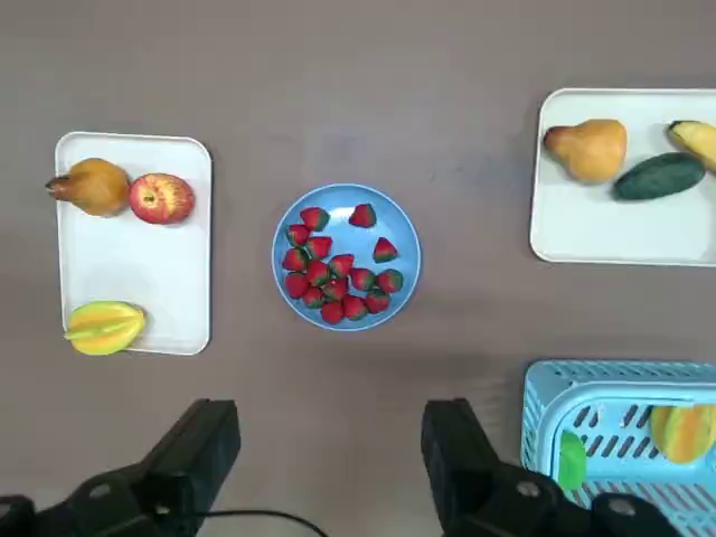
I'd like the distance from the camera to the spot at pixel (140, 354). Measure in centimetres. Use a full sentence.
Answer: The range from the camera to the spot at pixel (140, 354) is 64.2 cm.
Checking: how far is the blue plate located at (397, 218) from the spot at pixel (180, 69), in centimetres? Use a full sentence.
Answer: A string stretched from the blue plate located at (397, 218) to the spot at pixel (180, 69) would measure 35.2 cm.
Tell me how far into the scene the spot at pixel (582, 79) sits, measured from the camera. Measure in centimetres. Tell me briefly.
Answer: The spot at pixel (582, 79) sits 54.5 cm from the camera.
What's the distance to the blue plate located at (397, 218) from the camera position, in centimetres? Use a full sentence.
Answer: Looking through the camera, the blue plate located at (397, 218) is about 57.3 cm away.
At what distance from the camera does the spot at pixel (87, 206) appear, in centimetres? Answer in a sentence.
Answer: The camera's distance to the spot at pixel (87, 206) comes out to 55.3 cm.
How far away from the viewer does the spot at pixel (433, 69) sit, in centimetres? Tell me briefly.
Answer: The spot at pixel (433, 69) sits 55.4 cm from the camera.
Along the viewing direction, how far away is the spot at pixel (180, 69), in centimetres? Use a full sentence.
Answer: The camera sees the spot at pixel (180, 69) at a depth of 57.4 cm.
